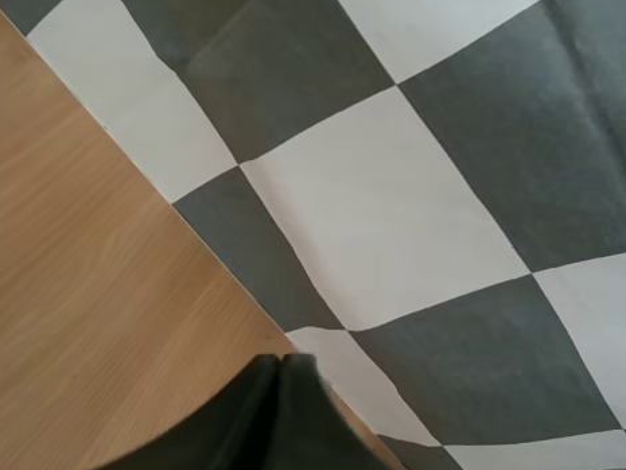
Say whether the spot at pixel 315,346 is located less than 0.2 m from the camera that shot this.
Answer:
nope
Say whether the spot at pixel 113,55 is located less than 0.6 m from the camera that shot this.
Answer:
yep
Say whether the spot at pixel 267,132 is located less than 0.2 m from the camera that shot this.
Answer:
nope
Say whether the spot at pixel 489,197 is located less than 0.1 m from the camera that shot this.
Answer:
nope
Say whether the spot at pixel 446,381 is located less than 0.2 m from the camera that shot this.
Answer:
nope
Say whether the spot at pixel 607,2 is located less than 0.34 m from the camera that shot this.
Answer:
yep
